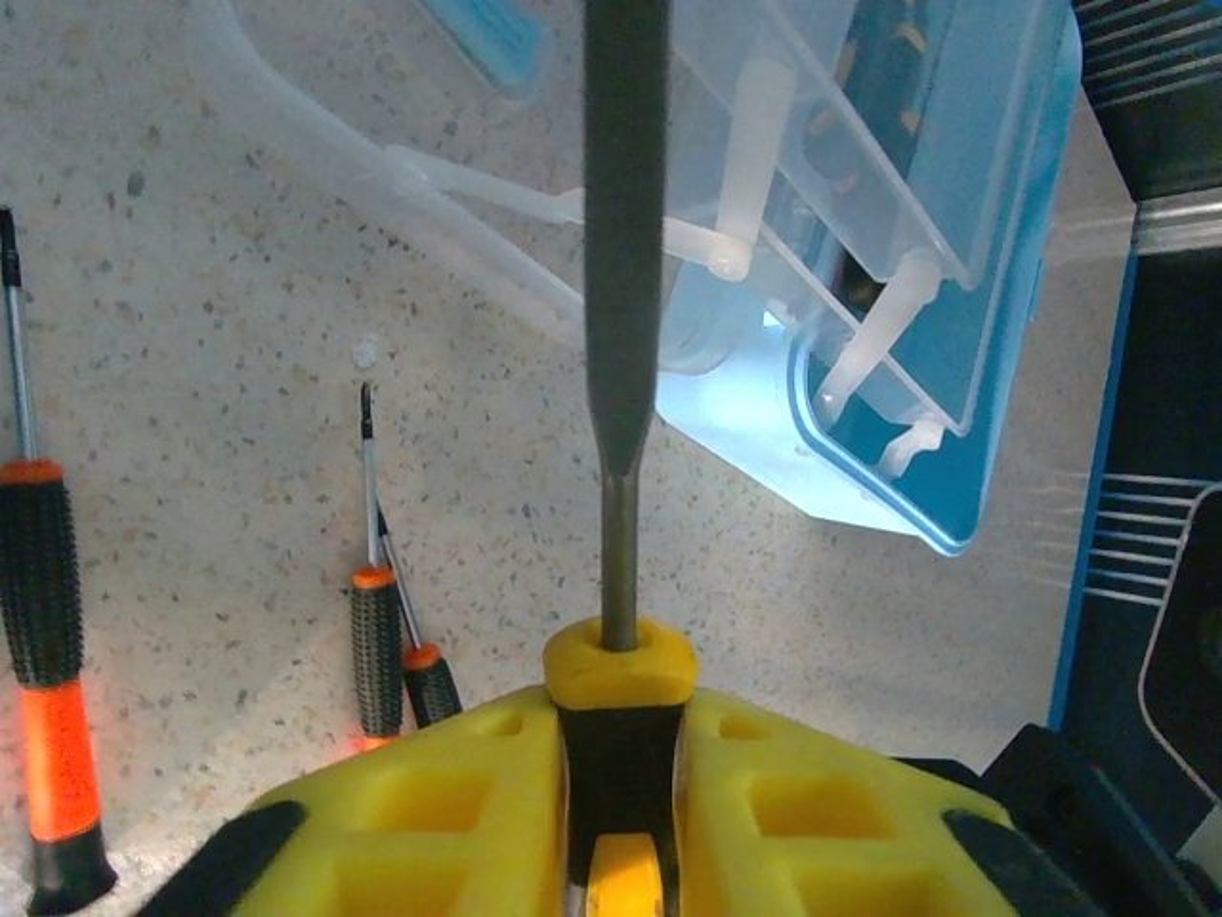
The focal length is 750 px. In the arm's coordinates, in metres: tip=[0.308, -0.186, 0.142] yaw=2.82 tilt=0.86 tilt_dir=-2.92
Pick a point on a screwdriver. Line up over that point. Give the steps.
Screwdriver: pixel (41, 581)
Going straight down, the gripper lands at: (259, 566)
Gap right in the picture ≈ -0.046 m
Gap up in the picture ≈ 0.006 m (measured in the arm's xy plane; from this camera angle, the point appears below the landing spot)
Picture right, in the arm's axes = (cos(yaw), sin(yaw)) = (cos(2.82), sin(2.82)) = (-0.949, 0.316)
Picture up, in the arm's axes = (-sin(yaw), cos(yaw)) = (-0.316, -0.949)
Move = gap right · picture right + gap up · picture up = -0.046 · (-0.949, 0.316) + 0.006 · (-0.316, -0.949) = (0.042, -0.020) m
Goal = tip + move = (0.308, -0.186) + (0.042, -0.020) = (0.350, -0.206) m
Length of the move = √(0.042² + (-0.020)²) = 0.047 m
Already lined up (within 0.02 m)? 0.047 ≥ 0.02, so no
